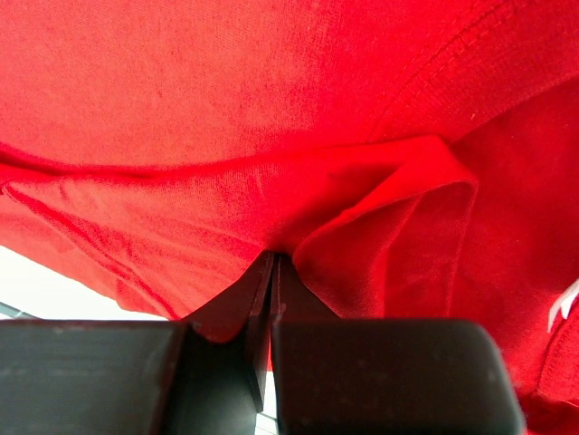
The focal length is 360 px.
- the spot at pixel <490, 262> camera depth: 0.116m.
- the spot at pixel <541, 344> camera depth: 0.126m.
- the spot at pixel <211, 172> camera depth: 0.126m.
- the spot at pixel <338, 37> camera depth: 0.085m.
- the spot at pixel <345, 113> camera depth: 0.100m.
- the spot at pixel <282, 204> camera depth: 0.122m.
